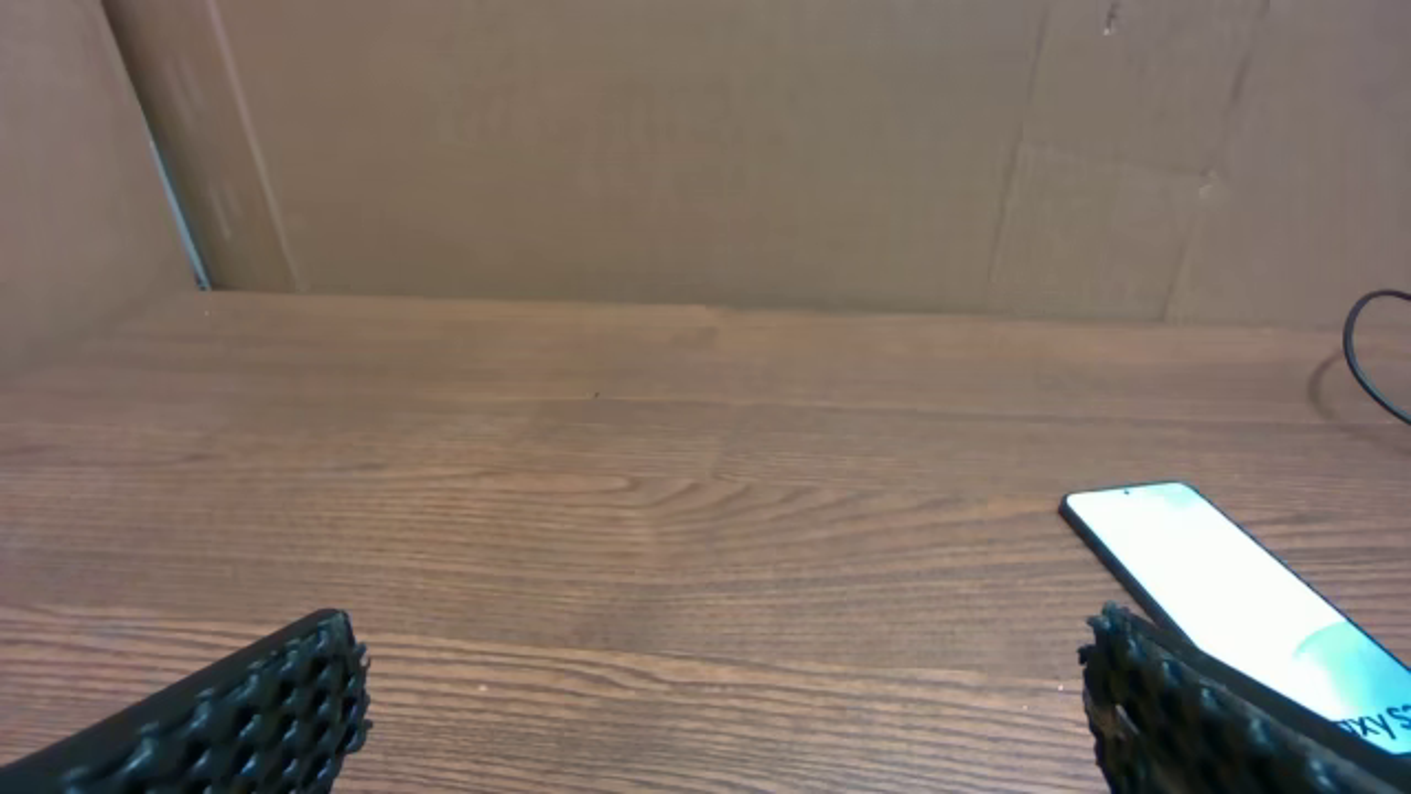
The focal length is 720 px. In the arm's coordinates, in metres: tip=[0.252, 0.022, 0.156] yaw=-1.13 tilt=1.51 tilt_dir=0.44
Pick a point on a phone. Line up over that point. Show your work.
Phone: at (1207, 581)
Where the gripper would land: below the picture
Gap right in the picture ≈ 0.229 m
Gap up in the picture ≈ 0.174 m
Picture right, in the arm's axes = (cos(yaw), sin(yaw)) = (cos(-1.13), sin(-1.13)) = (0.427, -0.904)
Picture up, in the arm's axes = (-sin(yaw), cos(yaw)) = (0.904, 0.427)
Move = gap right × picture right + gap up × picture up = 0.229 × (0.427, -0.904) + 0.174 × (0.904, 0.427) = (0.255, -0.133) m
Target = tip + move = (0.252, 0.022) + (0.255, -0.133) = (0.507, -0.111) m
Length of the move = √(0.255² + (-0.133)²) = 0.288 m
Lined up before moving (within 0.02 m)? 0.288 ≥ 0.02, so no
